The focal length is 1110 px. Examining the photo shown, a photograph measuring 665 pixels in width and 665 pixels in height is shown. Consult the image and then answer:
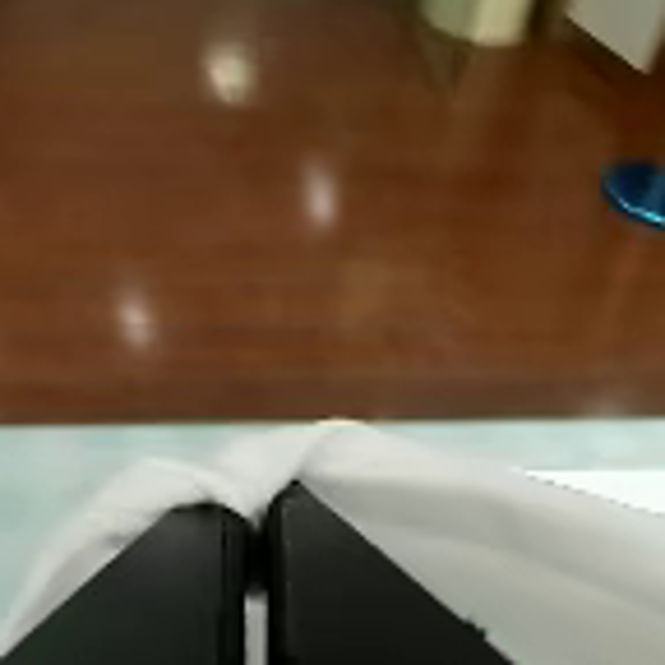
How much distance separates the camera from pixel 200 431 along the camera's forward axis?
0.869 metres

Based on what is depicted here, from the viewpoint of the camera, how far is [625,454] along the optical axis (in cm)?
93.0

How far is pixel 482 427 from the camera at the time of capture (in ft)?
3.032

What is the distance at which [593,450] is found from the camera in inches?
36.53

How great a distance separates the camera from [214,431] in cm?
87.2

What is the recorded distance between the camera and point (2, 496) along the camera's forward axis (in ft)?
2.621

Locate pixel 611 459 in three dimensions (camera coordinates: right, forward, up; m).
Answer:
(0.229, 0.923, -0.104)

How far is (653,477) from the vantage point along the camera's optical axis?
36.08 inches

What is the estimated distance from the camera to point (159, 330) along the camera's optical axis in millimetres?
1001

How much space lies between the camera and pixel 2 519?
2.577 ft
